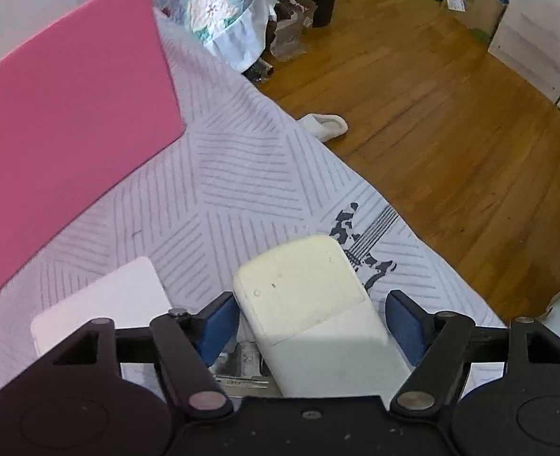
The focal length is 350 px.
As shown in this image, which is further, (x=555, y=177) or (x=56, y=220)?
(x=555, y=177)

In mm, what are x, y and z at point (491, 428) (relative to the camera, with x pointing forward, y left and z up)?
(44, -34, -34)

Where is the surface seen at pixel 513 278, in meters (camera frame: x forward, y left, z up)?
(0.912, -0.717, -0.160)

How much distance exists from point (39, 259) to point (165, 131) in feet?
0.359

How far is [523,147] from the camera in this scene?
114.4cm

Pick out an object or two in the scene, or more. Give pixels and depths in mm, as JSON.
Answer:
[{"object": "bed", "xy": [231, 185], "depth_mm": 197}]

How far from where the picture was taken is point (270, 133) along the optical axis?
0.209m

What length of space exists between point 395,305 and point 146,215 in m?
0.139

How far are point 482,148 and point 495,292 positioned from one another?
21.98 inches

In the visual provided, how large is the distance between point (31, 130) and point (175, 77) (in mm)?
131

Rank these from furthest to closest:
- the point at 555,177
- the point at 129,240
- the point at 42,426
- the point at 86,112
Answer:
the point at 555,177, the point at 129,240, the point at 86,112, the point at 42,426

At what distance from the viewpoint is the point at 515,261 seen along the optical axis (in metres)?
0.935

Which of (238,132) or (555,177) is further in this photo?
(555,177)

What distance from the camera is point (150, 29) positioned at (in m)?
0.133

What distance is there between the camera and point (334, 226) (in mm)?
187

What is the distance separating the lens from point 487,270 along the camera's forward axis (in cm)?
92.9

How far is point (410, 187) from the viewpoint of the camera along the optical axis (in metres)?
1.063

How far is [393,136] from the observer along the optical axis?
1156 mm
